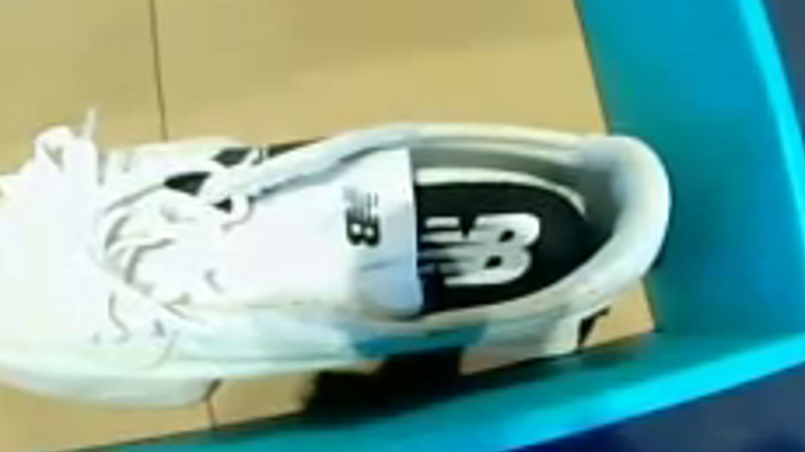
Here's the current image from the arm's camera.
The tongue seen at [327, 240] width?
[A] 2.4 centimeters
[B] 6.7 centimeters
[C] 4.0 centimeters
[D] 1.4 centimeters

C

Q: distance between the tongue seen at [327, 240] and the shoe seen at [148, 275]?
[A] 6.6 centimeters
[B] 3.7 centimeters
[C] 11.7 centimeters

A

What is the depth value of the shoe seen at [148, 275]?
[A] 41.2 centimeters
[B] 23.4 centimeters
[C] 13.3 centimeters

B

